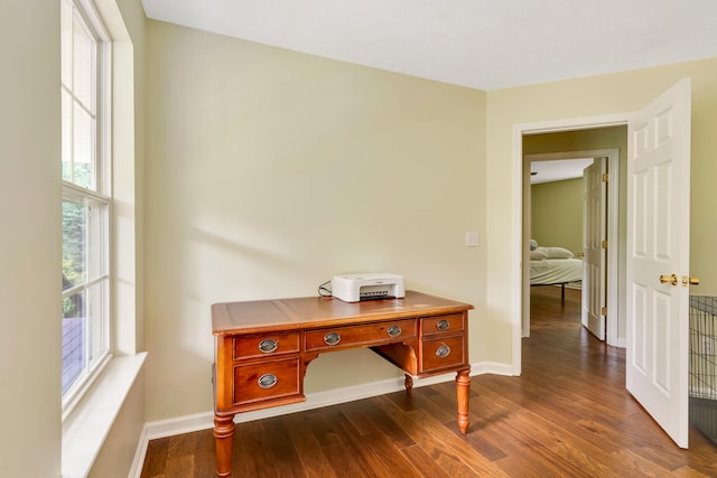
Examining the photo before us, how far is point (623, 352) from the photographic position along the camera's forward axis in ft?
11.4

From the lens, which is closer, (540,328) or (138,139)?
(138,139)

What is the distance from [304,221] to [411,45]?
130cm

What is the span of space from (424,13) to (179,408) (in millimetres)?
2567

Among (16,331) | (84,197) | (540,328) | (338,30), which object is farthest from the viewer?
(540,328)

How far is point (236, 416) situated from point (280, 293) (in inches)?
30.2

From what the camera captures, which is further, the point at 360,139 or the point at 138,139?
the point at 360,139

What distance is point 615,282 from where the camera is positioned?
12.1 feet

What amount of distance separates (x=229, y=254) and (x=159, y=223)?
41 cm

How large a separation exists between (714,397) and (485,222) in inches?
72.8

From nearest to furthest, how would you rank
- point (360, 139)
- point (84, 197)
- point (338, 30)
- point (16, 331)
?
point (16, 331)
point (84, 197)
point (338, 30)
point (360, 139)

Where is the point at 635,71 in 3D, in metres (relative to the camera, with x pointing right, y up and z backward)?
(1.97, 1.20, -2.61)

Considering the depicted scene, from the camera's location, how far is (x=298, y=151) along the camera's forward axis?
235 cm

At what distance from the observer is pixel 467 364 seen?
2.12 meters

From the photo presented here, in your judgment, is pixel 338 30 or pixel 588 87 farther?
pixel 588 87

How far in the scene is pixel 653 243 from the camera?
7.22 ft

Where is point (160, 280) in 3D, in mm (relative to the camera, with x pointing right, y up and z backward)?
(-1097, -230, -2029)

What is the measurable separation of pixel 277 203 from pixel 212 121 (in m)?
0.60

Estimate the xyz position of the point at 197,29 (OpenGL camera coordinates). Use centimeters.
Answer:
(-92, 120, -209)

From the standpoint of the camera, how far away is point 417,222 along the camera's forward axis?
275 cm

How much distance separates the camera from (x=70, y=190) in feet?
4.18

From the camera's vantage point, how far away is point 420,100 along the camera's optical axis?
2752 millimetres

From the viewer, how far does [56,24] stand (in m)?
0.91
